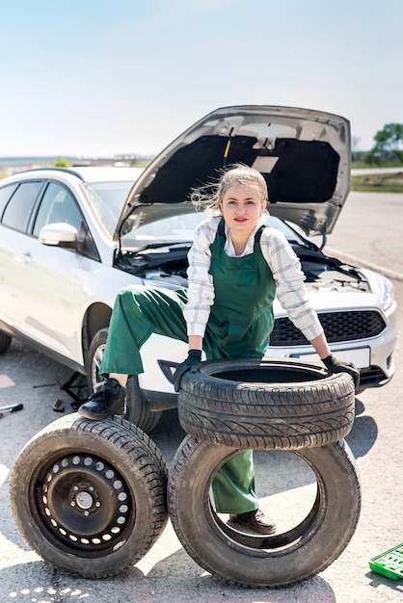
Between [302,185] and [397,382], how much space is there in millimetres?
1929

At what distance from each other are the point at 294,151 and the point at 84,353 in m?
2.04

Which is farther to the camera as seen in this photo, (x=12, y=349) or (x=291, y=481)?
(x=12, y=349)

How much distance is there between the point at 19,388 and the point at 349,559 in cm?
357

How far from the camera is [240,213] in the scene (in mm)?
3299

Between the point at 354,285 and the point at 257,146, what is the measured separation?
1.18 meters

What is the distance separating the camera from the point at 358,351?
4.83m

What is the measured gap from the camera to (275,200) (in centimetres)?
568

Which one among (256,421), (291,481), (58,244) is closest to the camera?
(256,421)

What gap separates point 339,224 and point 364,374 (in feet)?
56.4

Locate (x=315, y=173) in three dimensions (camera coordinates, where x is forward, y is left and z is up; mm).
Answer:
(5453, -844, 943)

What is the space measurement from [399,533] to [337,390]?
1159 millimetres

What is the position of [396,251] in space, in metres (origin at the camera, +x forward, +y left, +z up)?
(14.24, -3.77, 0.96)

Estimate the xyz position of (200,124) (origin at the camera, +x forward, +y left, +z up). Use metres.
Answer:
(4.44, 0.01, 1.06)

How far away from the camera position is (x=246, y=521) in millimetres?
3662

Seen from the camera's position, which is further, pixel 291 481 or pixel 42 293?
pixel 42 293

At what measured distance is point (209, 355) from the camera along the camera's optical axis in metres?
3.62

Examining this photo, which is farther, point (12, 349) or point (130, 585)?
point (12, 349)

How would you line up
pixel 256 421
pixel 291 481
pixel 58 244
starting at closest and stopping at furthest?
pixel 256 421, pixel 291 481, pixel 58 244

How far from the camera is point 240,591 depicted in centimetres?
311

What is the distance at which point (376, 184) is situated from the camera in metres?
53.7

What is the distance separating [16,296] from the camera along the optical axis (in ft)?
20.2

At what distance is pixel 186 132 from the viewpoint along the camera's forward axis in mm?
4441
